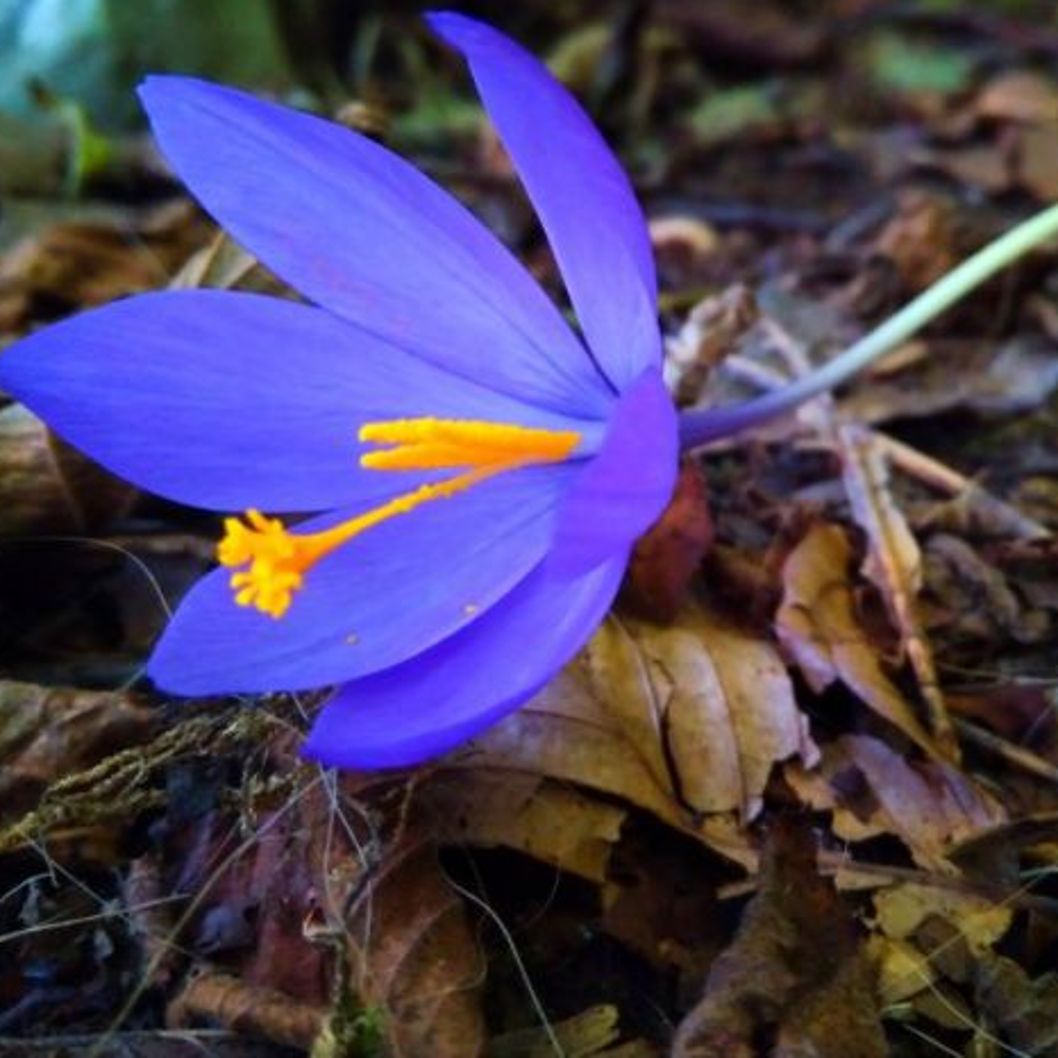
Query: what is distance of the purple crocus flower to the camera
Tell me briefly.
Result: Around 128 millimetres.
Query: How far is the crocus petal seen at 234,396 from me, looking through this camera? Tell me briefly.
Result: Depth: 124 millimetres.
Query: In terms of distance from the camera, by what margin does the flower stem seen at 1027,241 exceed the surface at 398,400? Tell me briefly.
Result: 33 millimetres farther.
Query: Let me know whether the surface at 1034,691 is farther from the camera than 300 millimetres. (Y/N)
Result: N
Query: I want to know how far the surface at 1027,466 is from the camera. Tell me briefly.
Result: 167 millimetres or so.
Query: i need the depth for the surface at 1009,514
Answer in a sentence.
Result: It's 157 millimetres away.
